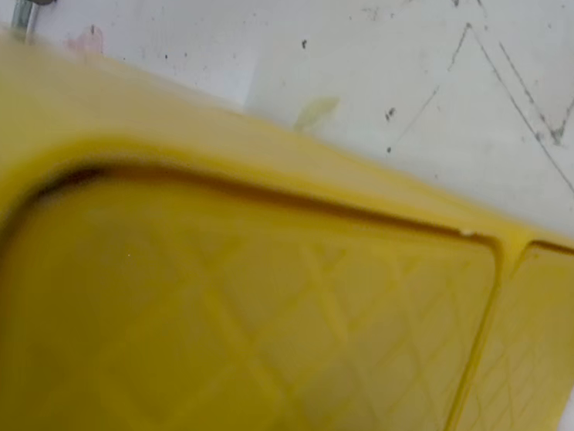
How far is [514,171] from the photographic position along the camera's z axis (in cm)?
16.4

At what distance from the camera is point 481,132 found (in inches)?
6.89

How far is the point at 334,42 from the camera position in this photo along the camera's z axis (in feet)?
0.78

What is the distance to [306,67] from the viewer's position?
24.8 cm

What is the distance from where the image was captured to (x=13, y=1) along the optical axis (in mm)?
530

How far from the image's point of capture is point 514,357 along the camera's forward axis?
0.332 ft

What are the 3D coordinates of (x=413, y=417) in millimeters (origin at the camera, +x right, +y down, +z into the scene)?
(21, 31, 80)

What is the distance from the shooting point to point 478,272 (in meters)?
0.08

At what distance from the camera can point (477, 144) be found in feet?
0.58

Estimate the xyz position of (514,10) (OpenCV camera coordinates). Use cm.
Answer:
(7.9, -6.7, 17.0)

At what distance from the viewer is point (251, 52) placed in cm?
28.0
